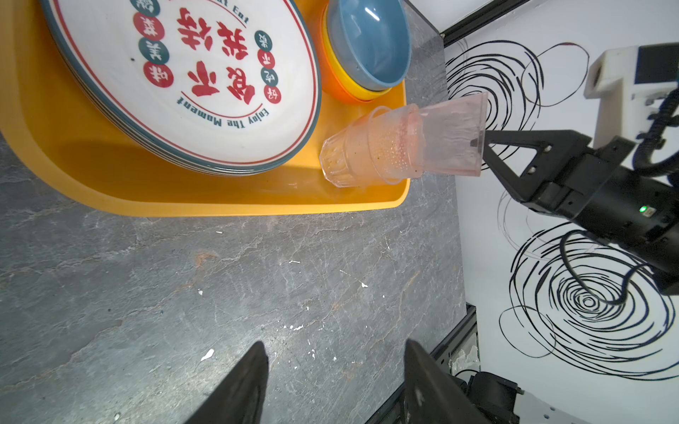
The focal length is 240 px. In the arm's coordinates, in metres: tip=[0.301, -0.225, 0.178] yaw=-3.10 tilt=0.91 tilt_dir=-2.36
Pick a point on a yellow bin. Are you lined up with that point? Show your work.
Yellow bin: pixel (57, 131)
Where the gripper would land, going straight down: (204, 289)
Gap right in the picture ≈ -0.095 m
Gap up in the picture ≈ 0.109 m
Picture right, in the arm's axes = (cos(yaw), sin(yaw)) = (cos(-3.10), sin(-3.10)) = (-0.999, -0.042)
Picture up, in the arm's axes = (-sin(yaw), cos(yaw)) = (0.042, -0.999)
Move = gap right · picture right + gap up · picture up = -0.095 · (-0.999, -0.042) + 0.109 · (0.042, -0.999) = (0.099, -0.105) m
Goal = tip + move = (0.301, -0.225) + (0.099, -0.105) = (0.400, -0.330) m
Length of the move = √(0.099² + (-0.105)²) = 0.144 m
Lined up (within 0.02 m)? 0.144 ≥ 0.02, so no
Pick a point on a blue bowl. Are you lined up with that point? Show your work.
Blue bowl: pixel (369, 31)
Where the gripper would land, going straight down: (204, 289)
Gap right in the picture ≈ 0.151 m
Gap up in the picture ≈ 0.281 m
Picture right, in the arm's axes = (cos(yaw), sin(yaw)) = (cos(-3.10), sin(-3.10)) = (-0.999, -0.042)
Picture up, in the arm's axes = (-sin(yaw), cos(yaw)) = (0.042, -0.999)
Move = gap right · picture right + gap up · picture up = 0.151 · (-0.999, -0.042) + 0.281 · (0.042, -0.999) = (-0.139, -0.287) m
Goal = tip + move = (0.301, -0.225) + (-0.139, -0.287) = (0.162, -0.512) m
Length of the move = √((-0.139)² + (-0.287)²) = 0.319 m
Lined up (within 0.02 m)? 0.319 ≥ 0.02, so no
